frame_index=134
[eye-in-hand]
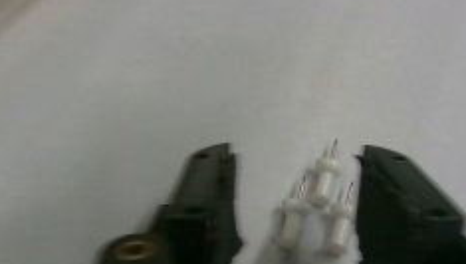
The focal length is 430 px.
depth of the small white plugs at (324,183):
0.131 metres
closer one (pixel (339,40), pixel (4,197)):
pixel (4,197)
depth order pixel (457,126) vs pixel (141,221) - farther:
pixel (457,126)
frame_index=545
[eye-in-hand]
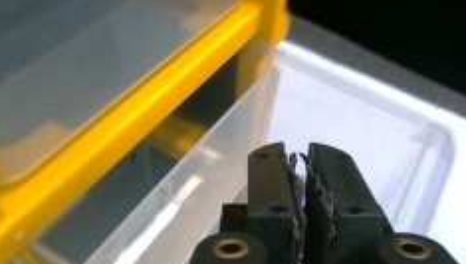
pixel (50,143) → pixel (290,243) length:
0.070 metres
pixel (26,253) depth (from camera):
0.113 metres
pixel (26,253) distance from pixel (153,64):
0.067 metres
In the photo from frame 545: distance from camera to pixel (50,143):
0.114 metres
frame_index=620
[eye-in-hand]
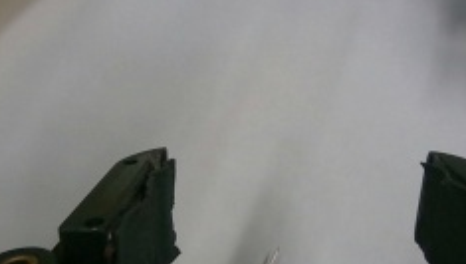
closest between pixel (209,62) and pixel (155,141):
pixel (155,141)
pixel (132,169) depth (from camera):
0.091 metres
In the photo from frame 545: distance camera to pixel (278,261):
0.079 metres
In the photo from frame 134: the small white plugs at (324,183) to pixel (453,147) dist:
0.051 metres
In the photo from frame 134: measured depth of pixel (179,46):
0.160 metres
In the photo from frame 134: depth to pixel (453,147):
0.144 metres
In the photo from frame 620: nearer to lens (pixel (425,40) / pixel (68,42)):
pixel (68,42)
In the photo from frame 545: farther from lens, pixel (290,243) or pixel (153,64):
pixel (153,64)
